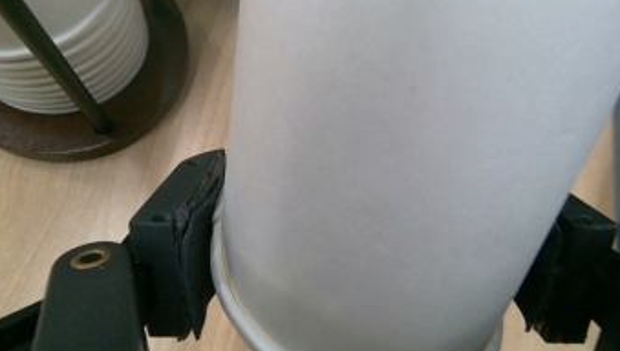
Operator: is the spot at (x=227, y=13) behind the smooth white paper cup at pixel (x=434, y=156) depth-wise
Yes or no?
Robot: yes
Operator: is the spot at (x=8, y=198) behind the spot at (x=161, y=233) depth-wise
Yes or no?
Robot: yes
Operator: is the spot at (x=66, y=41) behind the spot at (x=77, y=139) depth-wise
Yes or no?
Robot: no
